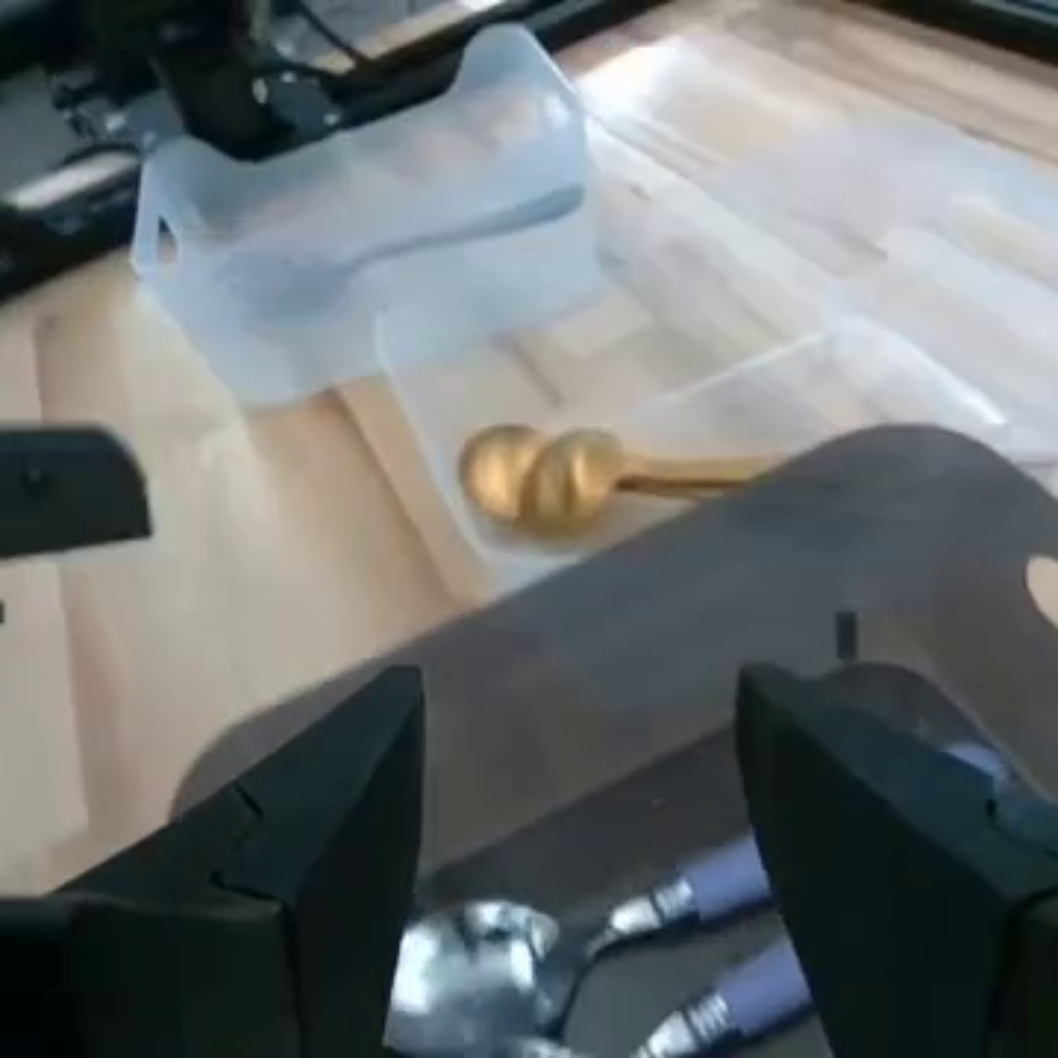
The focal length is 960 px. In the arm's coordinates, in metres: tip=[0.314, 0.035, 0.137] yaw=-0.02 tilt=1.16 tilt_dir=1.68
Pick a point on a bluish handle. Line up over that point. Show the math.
Bluish handle: pixel (724, 877)
Spot straight below the gripper: below the picture
Gap right in the picture ≈ 0.005 m
Gap up in the picture ≈ 0.042 m
Picture right, in the arm's axes = (cos(yaw), sin(yaw)) = (cos(-0.02), sin(-0.02)) = (1.000, -0.020)
Picture up, in the arm's axes = (-sin(yaw), cos(yaw)) = (0.020, 1.000)
Move = gap right × picture right + gap up × picture up = 0.005 × (1.000, -0.020) + 0.042 × (0.020, 1.000) = (0.006, 0.042) m
Target = tip + move = (0.314, 0.035) + (0.006, 0.042) = (0.320, 0.077) m
Length of the move = √(0.006² + 0.042²) = 0.042 m
Lined up before the move (within 0.02 m)? 0.042 ≥ 0.02, so no
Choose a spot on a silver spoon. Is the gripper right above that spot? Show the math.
Silver spoon: pixel (495, 959)
Spot straight below the gripper: below the picture
Gap right in the picture ≈ -0.053 m
Gap up in the picture ≈ 0.027 m
Picture right, in the arm's axes = (cos(yaw), sin(yaw)) = (cos(-0.02), sin(-0.02)) = (1.000, -0.020)
Picture up, in the arm's axes = (-sin(yaw), cos(yaw)) = (0.020, 1.000)
Move = gap right × picture right + gap up × picture up = -0.053 × (1.000, -0.020) + 0.027 × (0.020, 1.000) = (-0.052, 0.028) m
Target = tip + move = (0.314, 0.035) + (-0.052, 0.028) = (0.262, 0.063) m
Length of the move = √((-0.052)² + 0.028²) = 0.059 m
Lined up (within 0.02 m)? 0.059 ≥ 0.02, so no
